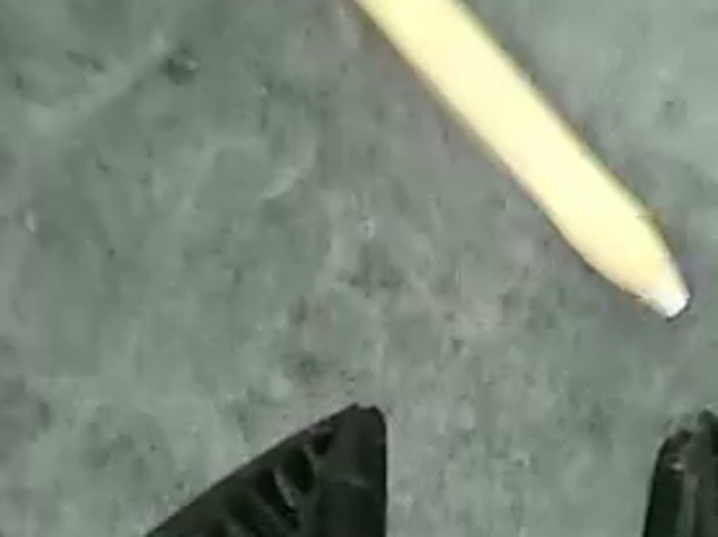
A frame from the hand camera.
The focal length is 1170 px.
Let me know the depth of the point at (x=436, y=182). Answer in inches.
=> The camera is 6.9 inches from the point at (x=436, y=182).
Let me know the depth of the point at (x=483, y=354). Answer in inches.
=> The camera is 7.0 inches from the point at (x=483, y=354).
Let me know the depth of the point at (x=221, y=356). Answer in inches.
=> The camera is 7.0 inches from the point at (x=221, y=356).
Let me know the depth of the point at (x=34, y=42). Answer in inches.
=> The camera is 7.0 inches from the point at (x=34, y=42).
